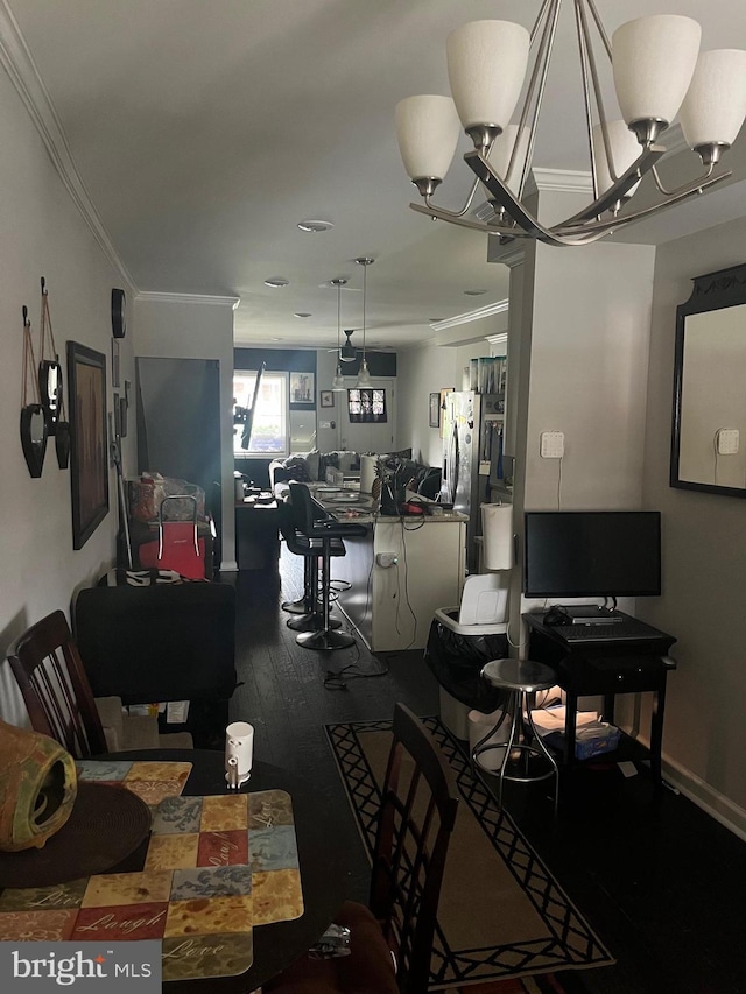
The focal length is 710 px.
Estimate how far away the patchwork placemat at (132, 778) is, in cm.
166.6
